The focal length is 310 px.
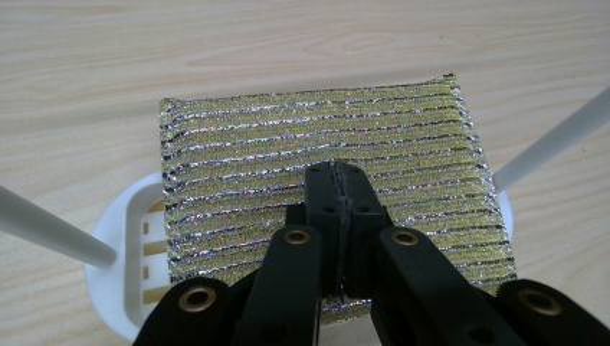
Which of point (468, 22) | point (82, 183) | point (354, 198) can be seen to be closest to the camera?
point (354, 198)

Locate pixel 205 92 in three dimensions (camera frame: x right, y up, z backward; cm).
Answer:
(-5.7, 4.5, -17.7)

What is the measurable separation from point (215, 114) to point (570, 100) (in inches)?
8.82

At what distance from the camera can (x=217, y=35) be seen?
0.198 m

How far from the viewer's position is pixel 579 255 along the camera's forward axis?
154 mm

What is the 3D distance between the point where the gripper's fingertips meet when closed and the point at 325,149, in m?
0.018

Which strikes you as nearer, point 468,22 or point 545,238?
point 545,238

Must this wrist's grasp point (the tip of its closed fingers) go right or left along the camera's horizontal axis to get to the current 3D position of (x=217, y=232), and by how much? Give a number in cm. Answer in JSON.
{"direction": "left", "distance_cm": 3.7}

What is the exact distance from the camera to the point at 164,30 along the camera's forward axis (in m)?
0.195

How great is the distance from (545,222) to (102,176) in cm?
22.4

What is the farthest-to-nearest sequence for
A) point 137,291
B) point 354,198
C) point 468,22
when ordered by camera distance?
1. point 468,22
2. point 137,291
3. point 354,198

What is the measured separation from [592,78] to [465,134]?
6.48 inches

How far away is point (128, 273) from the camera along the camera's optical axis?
109 mm

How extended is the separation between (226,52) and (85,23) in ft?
0.295

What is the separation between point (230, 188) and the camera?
0.107m

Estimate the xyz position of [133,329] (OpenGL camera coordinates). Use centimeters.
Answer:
(-5.5, -5.0, -10.0)

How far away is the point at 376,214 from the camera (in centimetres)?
7.9

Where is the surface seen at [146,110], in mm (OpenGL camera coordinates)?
(-86, 34, -168)

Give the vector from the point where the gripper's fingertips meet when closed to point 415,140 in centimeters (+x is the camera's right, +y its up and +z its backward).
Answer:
(3.4, 2.0, -1.0)

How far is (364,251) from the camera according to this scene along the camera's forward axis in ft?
0.263

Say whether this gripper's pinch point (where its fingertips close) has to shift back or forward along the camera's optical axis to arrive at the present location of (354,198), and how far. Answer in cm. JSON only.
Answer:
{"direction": "back", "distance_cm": 2.7}

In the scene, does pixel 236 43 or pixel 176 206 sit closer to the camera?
pixel 176 206

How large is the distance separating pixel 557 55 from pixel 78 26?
1.050 ft

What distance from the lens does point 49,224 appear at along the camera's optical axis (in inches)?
2.90

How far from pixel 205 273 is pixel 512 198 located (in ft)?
0.519

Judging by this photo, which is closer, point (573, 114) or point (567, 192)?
point (573, 114)

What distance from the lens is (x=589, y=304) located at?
5.67 inches
